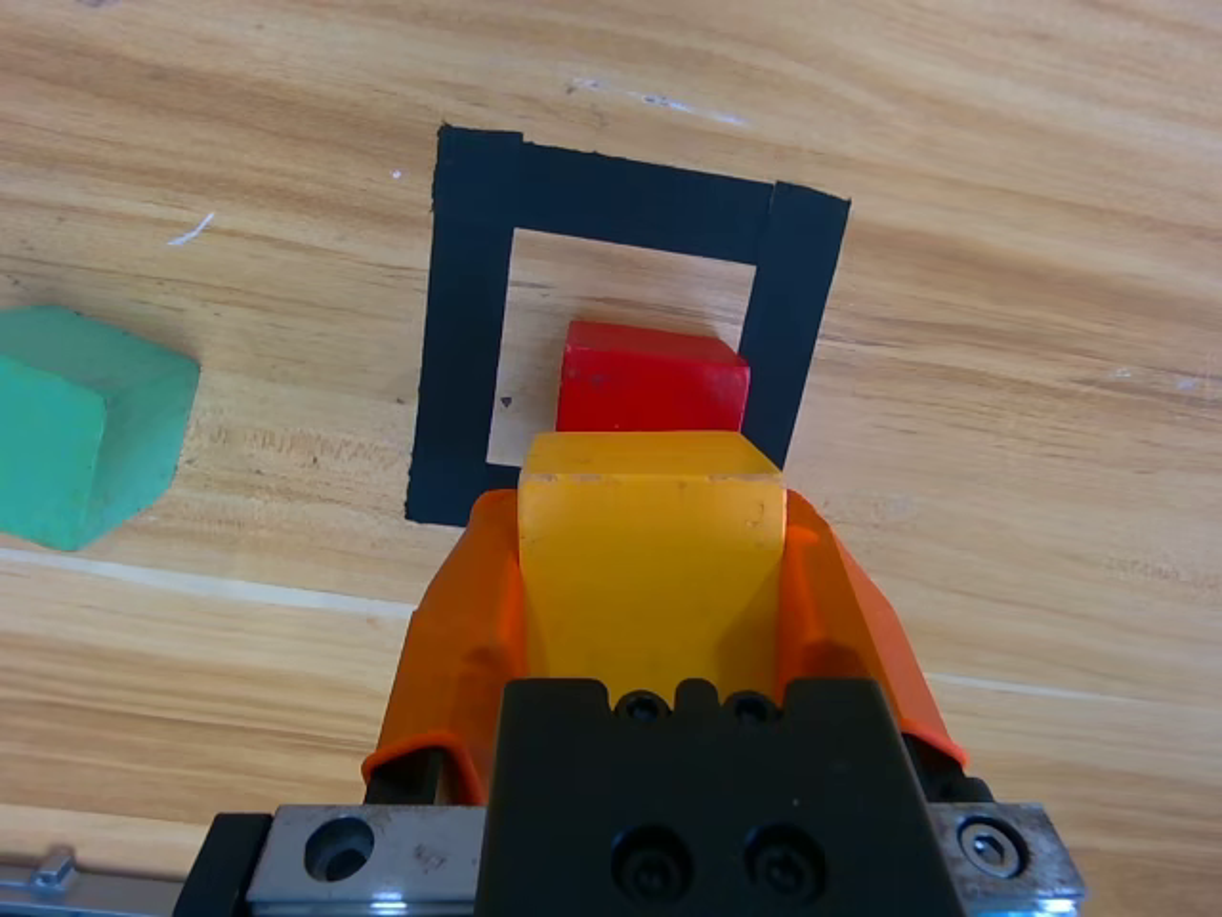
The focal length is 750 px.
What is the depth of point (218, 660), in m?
0.224
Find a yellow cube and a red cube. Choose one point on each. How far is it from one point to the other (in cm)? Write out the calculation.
Yellow cube: pixel (653, 537), depth ≈ 12.0 cm
Red cube: pixel (653, 375), depth ≈ 16.0 cm
Gap in the image plane ≈ 3.1 cm
Depth gap = 16.0 − 12.0 = 4.0 cm
Straight-line distance = √(gap in the image plane² + depth gap²) = √(3.1² + 4.0²) = 5.1 cm
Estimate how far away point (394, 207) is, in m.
0.185
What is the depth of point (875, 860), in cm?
6.4
